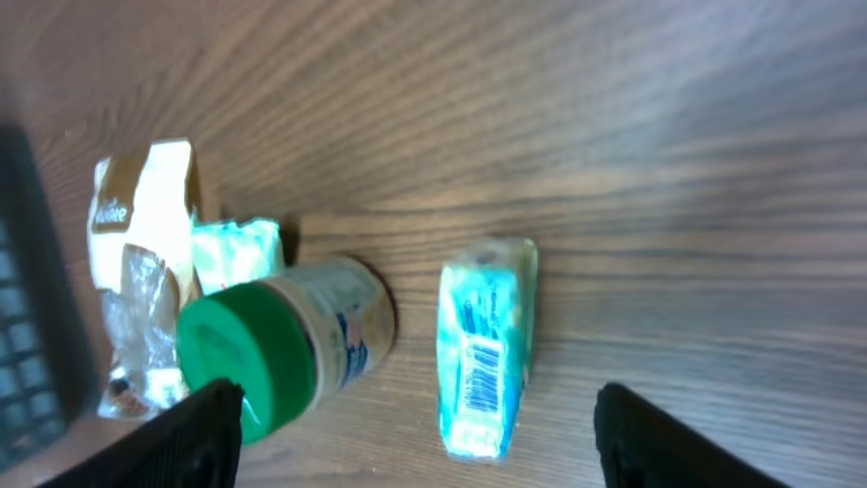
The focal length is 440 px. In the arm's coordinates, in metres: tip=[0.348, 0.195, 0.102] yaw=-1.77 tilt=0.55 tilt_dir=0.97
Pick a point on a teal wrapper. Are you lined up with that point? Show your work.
Teal wrapper: at (485, 316)
Going straight down, the gripper lands at: (525, 308)
Offset right in the picture ≈ -0.012 m
Offset up in the picture ≈ -0.003 m
Picture right, in the arm's axes = (cos(yaw), sin(yaw)) = (cos(-1.77), sin(-1.77)) = (-0.198, -0.980)
Picture up, in the arm's axes = (-sin(yaw), cos(yaw)) = (0.980, -0.198)
Move = offset right × picture right + offset up × picture up = -0.012 × (-0.198, -0.980) + (-0.003) × (0.980, -0.198) = (-0.001, 0.012) m
Target = tip + move = (0.348, 0.195) + (-0.001, 0.012) = (0.347, 0.207) m
Distance to move = √((-0.001)² + 0.012²) = 0.012 m
Lined up (within 0.02 m)? 0.012 < 0.02, so yes
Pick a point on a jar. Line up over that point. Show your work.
Jar: at (287, 334)
Going straight down, the gripper lands at: (525, 308)
Offset right in the picture ≈ -0.090 m
Offset up in the picture ≈ -0.021 m
Picture right, in the arm's axes = (cos(yaw), sin(yaw)) = (cos(-1.77), sin(-1.77)) = (-0.198, -0.980)
Picture up, in the arm's axes = (-sin(yaw), cos(yaw)) = (0.980, -0.198)
Move = offset right × picture right + offset up × picture up = -0.090 × (-0.198, -0.980) + (-0.021) × (0.980, -0.198) = (-0.003, 0.092) m
Target = tip + move = (0.348, 0.195) + (-0.003, 0.092) = (0.345, 0.287) m
Distance to move = √((-0.003)² + 0.092²) = 0.092 m
Lined up to begin with (within 0.02 m)? 0.092 ≥ 0.02, so no
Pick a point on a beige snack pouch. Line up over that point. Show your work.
Beige snack pouch: at (145, 194)
Going straight down, the gripper lands at: (525, 308)
Offset right in the picture ≈ -0.283 m
Offset up in the picture ≈ 0.018 m
Picture right, in the arm's axes = (cos(yaw), sin(yaw)) = (cos(-1.77), sin(-1.77)) = (-0.198, -0.980)
Picture up, in the arm's axes = (-sin(yaw), cos(yaw)) = (0.980, -0.198)
Move = offset right × picture right + offset up × picture up = -0.283 × (-0.198, -0.980) + 0.018 × (0.980, -0.198) = (0.074, 0.274) m
Target = tip + move = (0.348, 0.195) + (0.074, 0.274) = (0.422, 0.469) m
Distance to move = √(0.074² + 0.274²) = 0.284 m
Lined up to begin with (within 0.02 m)? 0.284 ≥ 0.02, so no
